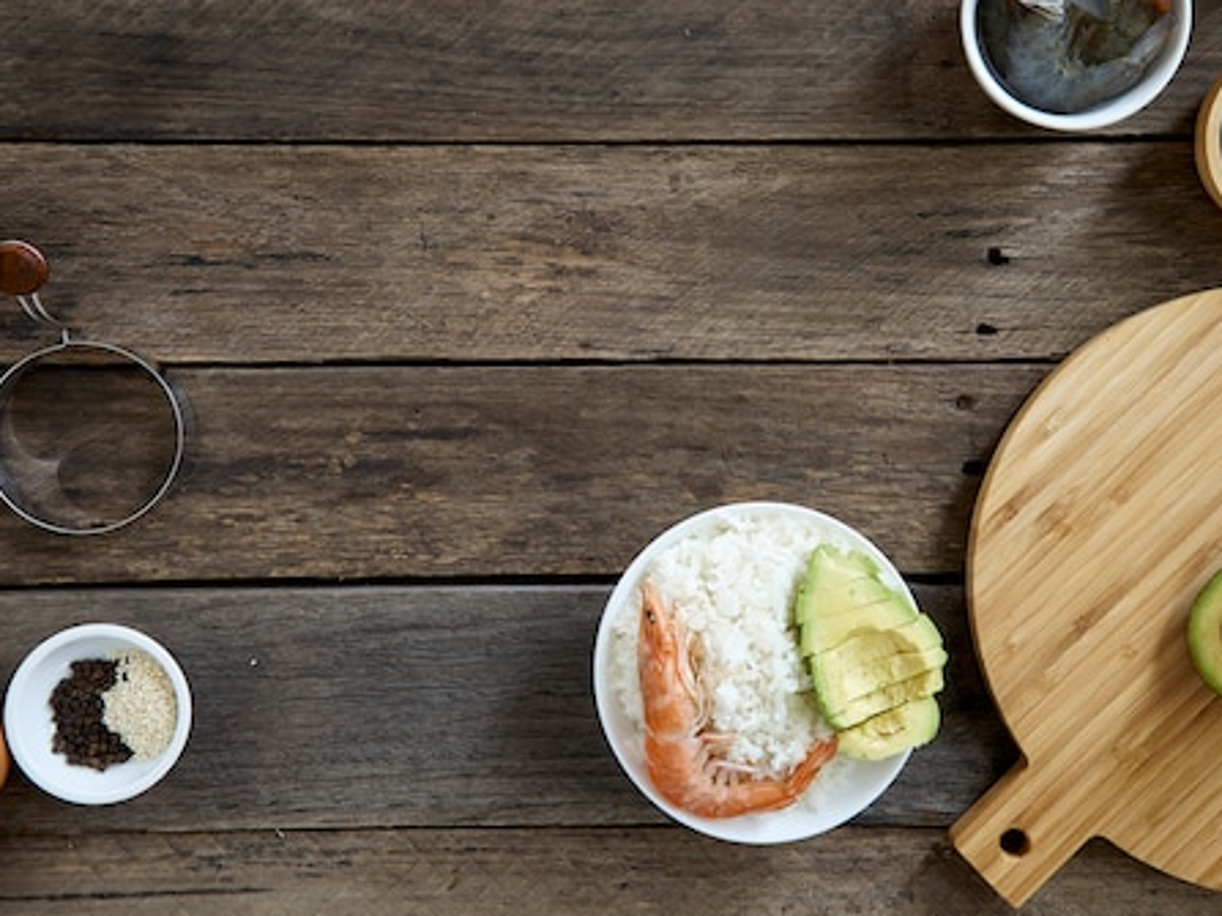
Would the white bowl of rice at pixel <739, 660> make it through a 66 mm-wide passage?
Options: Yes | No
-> No
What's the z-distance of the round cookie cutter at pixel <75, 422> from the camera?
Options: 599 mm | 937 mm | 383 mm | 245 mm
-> 937 mm
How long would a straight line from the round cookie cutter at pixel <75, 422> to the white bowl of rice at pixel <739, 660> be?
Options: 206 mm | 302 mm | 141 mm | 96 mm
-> 302 mm
